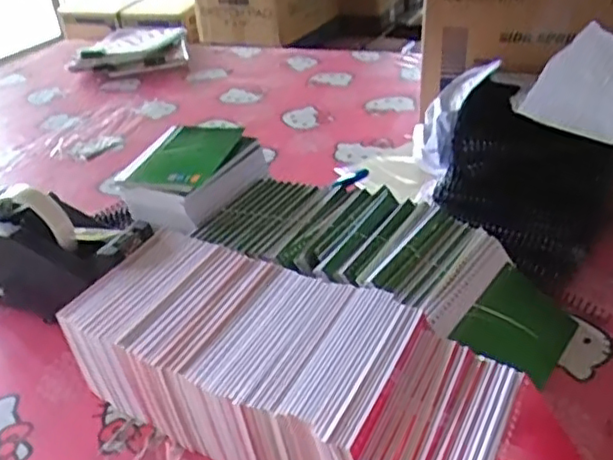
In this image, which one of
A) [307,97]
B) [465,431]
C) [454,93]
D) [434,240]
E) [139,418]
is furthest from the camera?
[307,97]

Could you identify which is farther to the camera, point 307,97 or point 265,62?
point 265,62

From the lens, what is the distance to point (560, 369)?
1.651 ft

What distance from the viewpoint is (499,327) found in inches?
20.08

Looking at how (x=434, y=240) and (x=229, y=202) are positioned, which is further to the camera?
(x=229, y=202)

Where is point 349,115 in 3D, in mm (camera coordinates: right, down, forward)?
(65, -173, 967)

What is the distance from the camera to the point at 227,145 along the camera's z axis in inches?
25.53

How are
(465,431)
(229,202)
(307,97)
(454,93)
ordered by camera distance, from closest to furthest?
(465,431) → (229,202) → (454,93) → (307,97)

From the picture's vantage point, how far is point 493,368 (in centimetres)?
42.2

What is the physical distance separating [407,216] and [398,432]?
254 mm

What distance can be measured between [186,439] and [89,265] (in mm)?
187

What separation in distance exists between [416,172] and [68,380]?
443mm

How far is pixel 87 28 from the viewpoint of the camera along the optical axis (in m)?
2.42

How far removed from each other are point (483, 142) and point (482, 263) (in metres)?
0.20

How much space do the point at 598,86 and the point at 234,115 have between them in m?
0.54

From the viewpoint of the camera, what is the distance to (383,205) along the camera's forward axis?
1.992 ft

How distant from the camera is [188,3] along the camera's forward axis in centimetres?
223.8

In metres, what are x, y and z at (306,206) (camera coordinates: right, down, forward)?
(0.000, -0.023, 0.624)

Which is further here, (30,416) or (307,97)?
(307,97)

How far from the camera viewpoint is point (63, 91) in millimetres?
1162

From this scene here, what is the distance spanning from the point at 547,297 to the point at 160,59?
0.91m

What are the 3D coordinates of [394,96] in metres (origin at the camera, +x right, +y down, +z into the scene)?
(0.137, -0.208, 1.000)

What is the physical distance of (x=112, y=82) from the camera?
117.6cm
